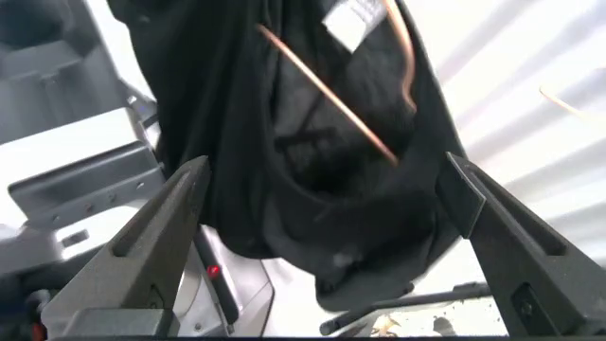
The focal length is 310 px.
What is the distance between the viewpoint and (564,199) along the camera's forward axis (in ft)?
3.51

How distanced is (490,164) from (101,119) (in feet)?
4.76

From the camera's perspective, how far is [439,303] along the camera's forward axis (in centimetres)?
75.2

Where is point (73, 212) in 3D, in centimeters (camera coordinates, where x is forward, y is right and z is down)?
(33.2, -25.0, 4.6)

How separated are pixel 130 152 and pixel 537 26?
1.30 meters

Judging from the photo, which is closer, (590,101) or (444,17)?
(590,101)

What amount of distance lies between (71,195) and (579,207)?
137.4 centimetres

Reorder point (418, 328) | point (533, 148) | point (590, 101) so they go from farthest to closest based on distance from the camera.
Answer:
point (533, 148) > point (590, 101) > point (418, 328)

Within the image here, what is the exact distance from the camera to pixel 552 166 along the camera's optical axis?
107.9 cm

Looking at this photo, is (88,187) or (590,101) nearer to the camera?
(88,187)

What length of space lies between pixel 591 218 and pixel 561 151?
0.24 m

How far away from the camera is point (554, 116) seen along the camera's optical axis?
107.9 cm

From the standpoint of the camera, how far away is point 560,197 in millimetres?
1092

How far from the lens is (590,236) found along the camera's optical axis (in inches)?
40.64

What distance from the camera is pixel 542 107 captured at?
1083 millimetres

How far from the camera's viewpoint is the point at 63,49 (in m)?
0.36

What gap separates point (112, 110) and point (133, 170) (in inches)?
2.93

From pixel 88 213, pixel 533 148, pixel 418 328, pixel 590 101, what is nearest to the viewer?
pixel 88 213

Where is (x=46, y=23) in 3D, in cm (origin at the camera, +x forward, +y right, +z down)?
(36.0, -30.3, -17.6)

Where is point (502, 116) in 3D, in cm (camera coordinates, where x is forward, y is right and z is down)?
(122.8, 81.7, -22.2)

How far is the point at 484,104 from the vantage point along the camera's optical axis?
1.29 meters

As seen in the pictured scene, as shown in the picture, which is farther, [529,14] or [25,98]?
[529,14]

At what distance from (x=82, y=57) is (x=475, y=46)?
4.515 feet
